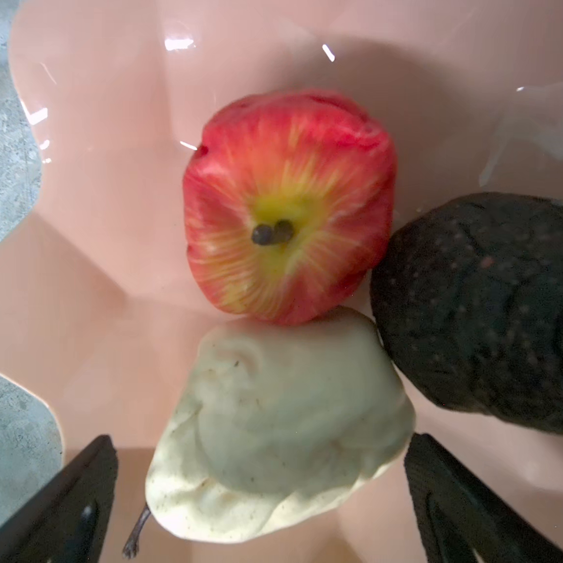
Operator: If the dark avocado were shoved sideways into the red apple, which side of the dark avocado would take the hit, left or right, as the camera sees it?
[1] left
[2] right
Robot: 1
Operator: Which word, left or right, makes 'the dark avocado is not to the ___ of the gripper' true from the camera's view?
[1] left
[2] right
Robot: 1
